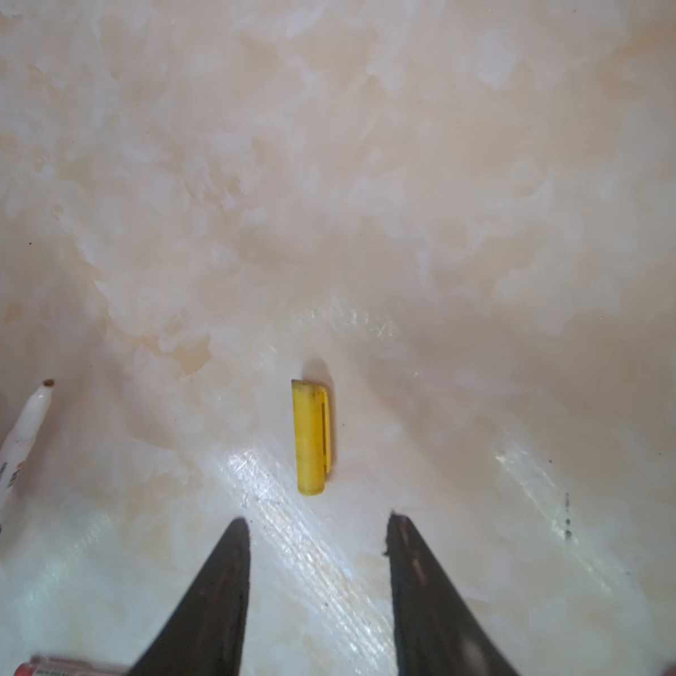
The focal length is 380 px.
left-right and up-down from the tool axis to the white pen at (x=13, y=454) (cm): left: 13.5; down: 3.9
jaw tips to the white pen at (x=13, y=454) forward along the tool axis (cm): 6.6
